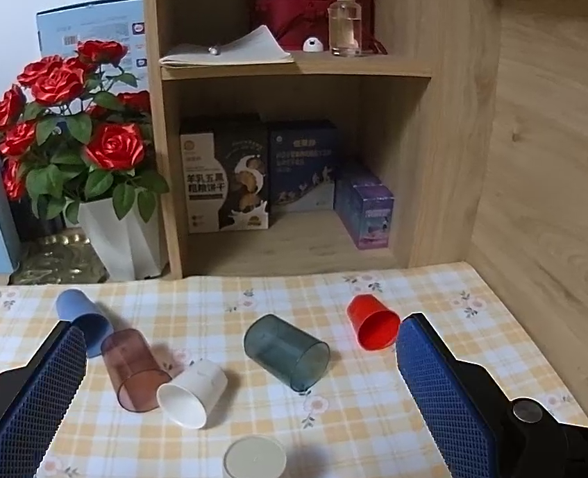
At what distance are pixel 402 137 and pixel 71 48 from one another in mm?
678

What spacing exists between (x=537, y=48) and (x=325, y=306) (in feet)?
1.674

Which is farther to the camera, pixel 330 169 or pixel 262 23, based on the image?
pixel 330 169

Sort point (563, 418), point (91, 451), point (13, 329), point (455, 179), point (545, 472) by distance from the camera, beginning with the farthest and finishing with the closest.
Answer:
point (455, 179)
point (13, 329)
point (563, 418)
point (91, 451)
point (545, 472)

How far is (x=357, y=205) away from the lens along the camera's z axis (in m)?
0.836

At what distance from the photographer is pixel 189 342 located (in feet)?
1.895

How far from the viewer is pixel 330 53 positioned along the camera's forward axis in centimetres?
66.6

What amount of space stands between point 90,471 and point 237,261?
48.6 cm

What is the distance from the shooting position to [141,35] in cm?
74.6

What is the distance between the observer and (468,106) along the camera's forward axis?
2.098 feet

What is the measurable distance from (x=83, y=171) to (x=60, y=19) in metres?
0.406

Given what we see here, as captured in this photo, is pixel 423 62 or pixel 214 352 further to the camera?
pixel 423 62

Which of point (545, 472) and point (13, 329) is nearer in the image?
point (545, 472)

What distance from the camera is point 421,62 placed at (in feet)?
2.040

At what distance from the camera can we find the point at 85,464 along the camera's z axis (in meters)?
0.383

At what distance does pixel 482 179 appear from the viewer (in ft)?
2.329

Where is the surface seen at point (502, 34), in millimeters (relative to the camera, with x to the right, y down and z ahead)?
(349, -319, 579)

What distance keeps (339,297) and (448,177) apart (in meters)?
0.273

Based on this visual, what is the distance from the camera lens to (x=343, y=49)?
0.646 metres

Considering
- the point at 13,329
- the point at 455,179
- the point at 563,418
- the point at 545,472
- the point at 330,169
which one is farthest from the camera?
the point at 330,169

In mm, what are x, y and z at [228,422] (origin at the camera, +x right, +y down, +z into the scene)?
(-71, 213, 463)

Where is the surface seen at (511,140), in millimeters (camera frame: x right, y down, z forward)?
(356, -151, 618)

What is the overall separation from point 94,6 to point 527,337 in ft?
3.203
